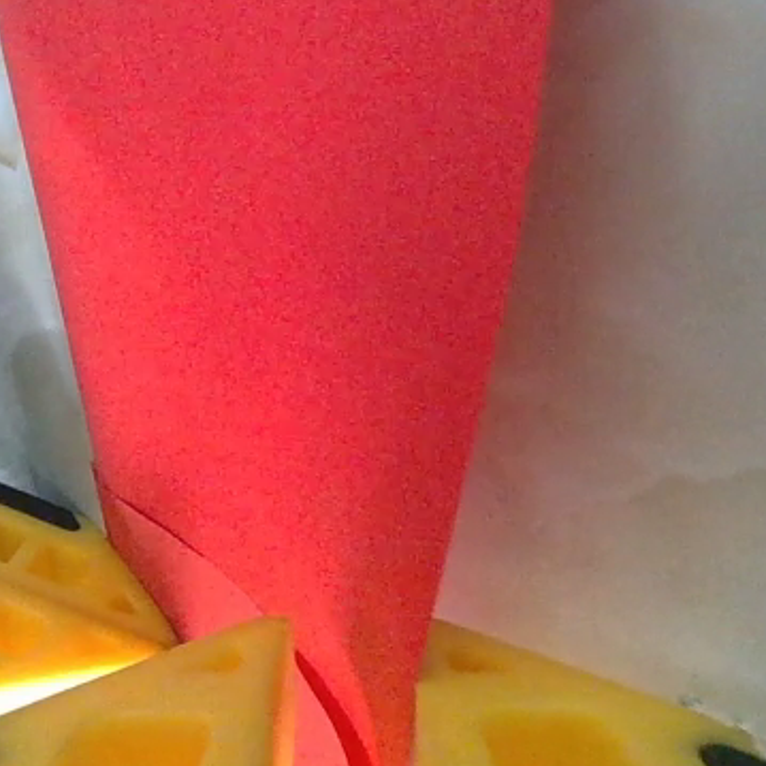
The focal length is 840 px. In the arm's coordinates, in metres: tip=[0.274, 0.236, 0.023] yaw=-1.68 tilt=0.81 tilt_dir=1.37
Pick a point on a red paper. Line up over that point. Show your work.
Red paper: pixel (272, 28)
Going straight down, the gripper lands at: (378, 637)
Error right in the picture ≈ -0.020 m
Error up in the picture ≈ 0.065 m
Picture right, in the arm's axes = (cos(yaw), sin(yaw)) = (cos(-1.68), sin(-1.68)) = (-0.109, -0.994)
Picture up, in the arm's axes = (-sin(yaw), cos(yaw)) = (0.994, -0.109)
Move = error right × picture right + error up × picture up = -0.020 × (-0.109, -0.994) + 0.065 × (0.994, -0.109) = (0.067, 0.013) m
Target = tip + move = (0.274, 0.236) + (0.067, 0.013) = (0.341, 0.249) m
Distance to move = √(0.067² + 0.013²) = 0.068 m
Lined up before the move (within 0.02 m)? 0.068 ≥ 0.02, so no
